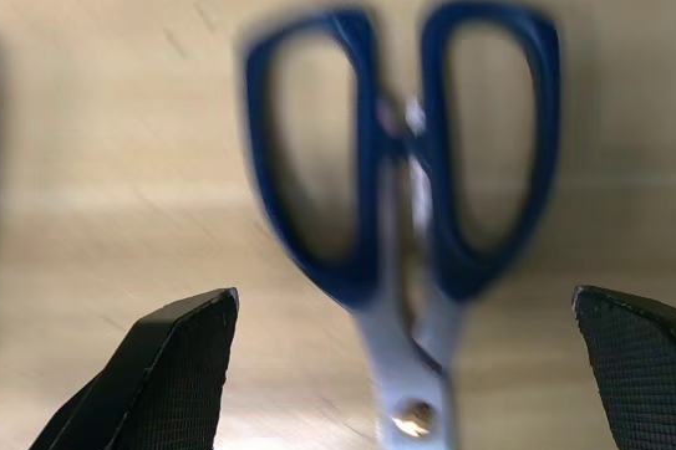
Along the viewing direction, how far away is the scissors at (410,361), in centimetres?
Around 13.3 cm.
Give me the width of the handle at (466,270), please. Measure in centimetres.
Around 3.7 cm.
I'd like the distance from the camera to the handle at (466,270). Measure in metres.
Around 0.131 m.
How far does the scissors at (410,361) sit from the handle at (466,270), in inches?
Around 1.1 in.
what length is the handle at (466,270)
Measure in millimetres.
Around 80 mm.
